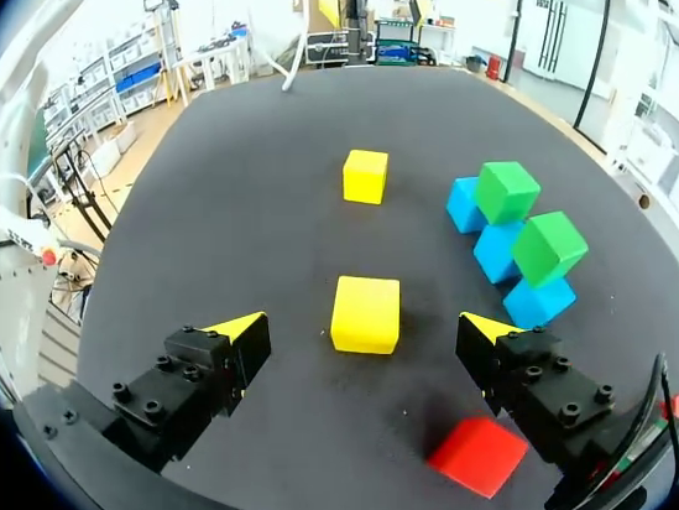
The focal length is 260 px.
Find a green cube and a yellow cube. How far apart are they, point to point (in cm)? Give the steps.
Green cube: at (506, 193), depth ≈ 13.6 cm
Yellow cube: at (366, 315), depth ≈ 11.1 cm
Difference across the image ≈ 9.8 cm
Depth difference = 13.6 - 11.1 = 2.5 cm
Straight-line distance = sqrt(difference across the image^2 + depth difference^2) = sqrt(9.8^2 + 2.5^2) = 10.1 cm
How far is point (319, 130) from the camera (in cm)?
29.1
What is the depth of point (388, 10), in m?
3.00
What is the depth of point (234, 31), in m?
2.11
